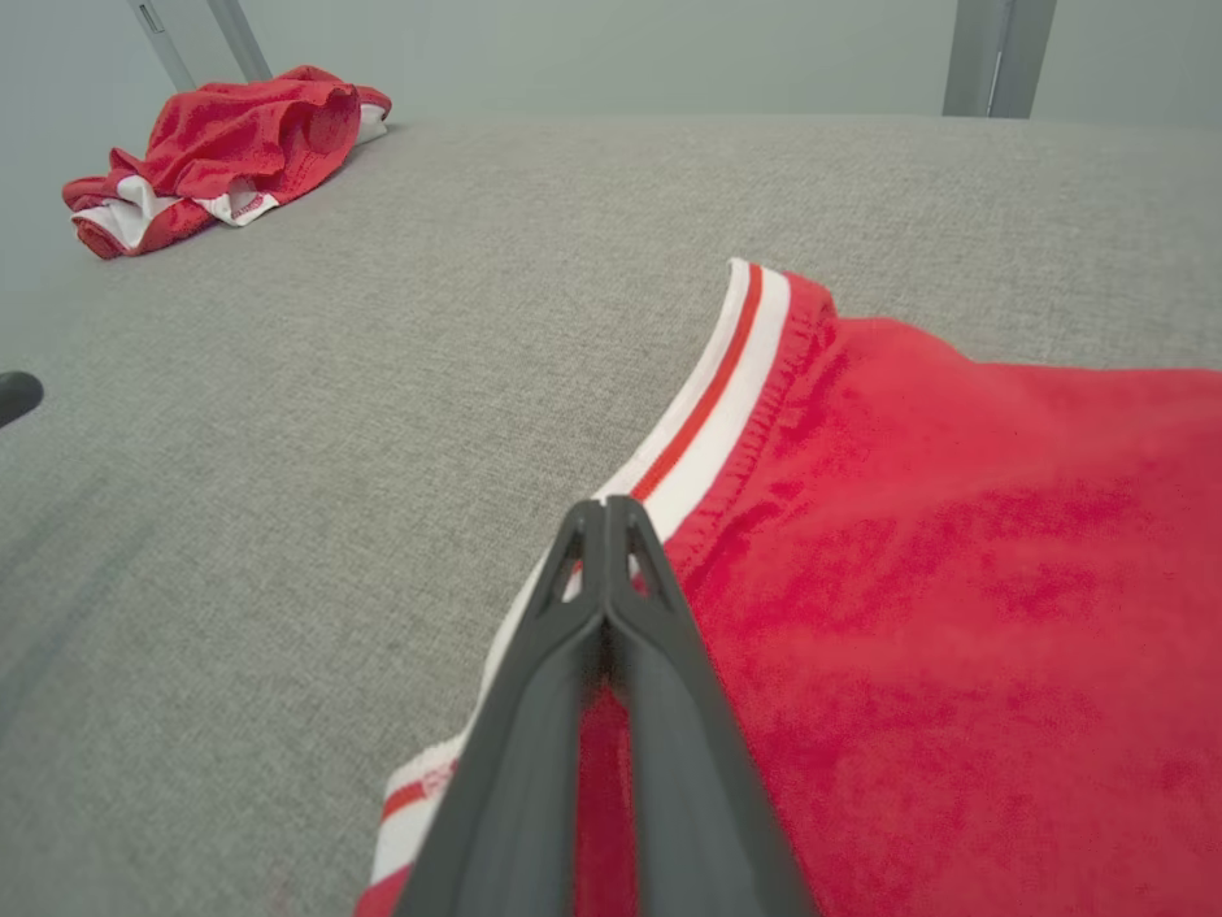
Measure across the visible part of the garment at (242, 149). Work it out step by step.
Real span ≈ 22.0 cm
Endpoints: (66, 204), (390, 104)
Span in the image = √((390 − 66)² + (204 − 104)²) = 339 px
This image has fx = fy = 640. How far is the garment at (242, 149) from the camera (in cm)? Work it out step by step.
Depth = focal length × real span / span in the image = 640 × 22.0 / 339 = 41.5 cm
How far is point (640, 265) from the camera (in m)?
0.235
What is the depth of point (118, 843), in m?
0.142
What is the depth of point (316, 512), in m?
0.186
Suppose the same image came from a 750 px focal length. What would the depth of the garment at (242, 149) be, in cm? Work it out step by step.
Depth = focal length × real span / span in the image = 750 × 22.0 / 339 = 48.7 cm
